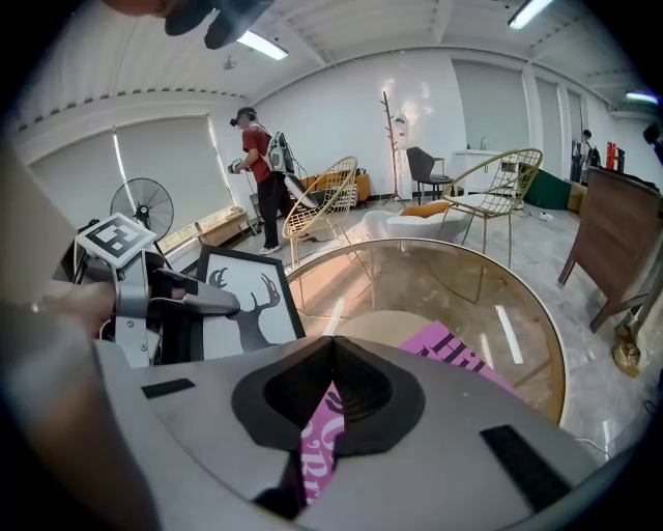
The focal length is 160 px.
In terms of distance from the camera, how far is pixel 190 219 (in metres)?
2.02

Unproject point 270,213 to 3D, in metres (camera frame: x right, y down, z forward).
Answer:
(-0.665, -0.492, 1.573)

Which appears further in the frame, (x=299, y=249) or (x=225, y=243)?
(x=225, y=243)

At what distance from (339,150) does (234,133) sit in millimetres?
2201

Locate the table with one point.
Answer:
[505, 333]

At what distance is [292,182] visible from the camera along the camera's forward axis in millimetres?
1393

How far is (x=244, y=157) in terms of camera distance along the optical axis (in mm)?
2687

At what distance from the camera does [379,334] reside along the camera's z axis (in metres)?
0.49

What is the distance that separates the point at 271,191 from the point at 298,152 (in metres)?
2.06

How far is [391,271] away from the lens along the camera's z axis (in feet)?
1.64

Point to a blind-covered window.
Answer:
(175,151)

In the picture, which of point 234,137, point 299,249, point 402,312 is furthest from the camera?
point 234,137

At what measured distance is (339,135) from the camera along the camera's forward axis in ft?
7.99

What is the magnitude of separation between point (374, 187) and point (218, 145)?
3.12 metres

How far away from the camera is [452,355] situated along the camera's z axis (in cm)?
13.3

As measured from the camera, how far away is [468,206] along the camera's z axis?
51.7 cm

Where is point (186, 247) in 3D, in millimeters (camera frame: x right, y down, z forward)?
(-2197, -176, 1844)

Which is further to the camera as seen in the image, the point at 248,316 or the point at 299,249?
the point at 299,249

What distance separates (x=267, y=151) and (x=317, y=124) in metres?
1.96
